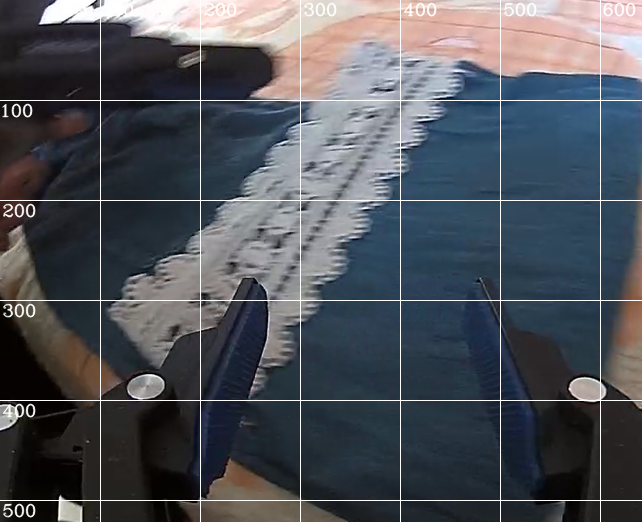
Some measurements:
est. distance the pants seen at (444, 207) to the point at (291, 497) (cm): 13.2
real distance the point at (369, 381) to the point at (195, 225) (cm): 12.6
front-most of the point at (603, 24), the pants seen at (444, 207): pants seen at (444, 207)
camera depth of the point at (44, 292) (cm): 25.3
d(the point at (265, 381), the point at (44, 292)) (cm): 15.4
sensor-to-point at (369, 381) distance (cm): 16.8
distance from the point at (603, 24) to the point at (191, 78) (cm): 30.2
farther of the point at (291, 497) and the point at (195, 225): point at (195, 225)
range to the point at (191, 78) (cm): 18.0
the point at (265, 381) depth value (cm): 18.2
